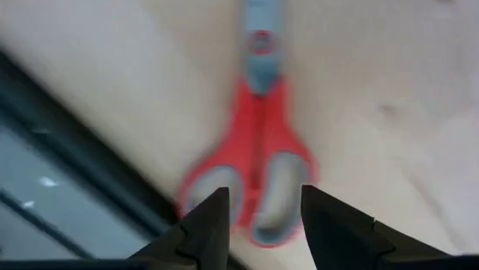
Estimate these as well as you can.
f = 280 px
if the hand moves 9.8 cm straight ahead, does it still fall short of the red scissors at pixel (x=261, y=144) No
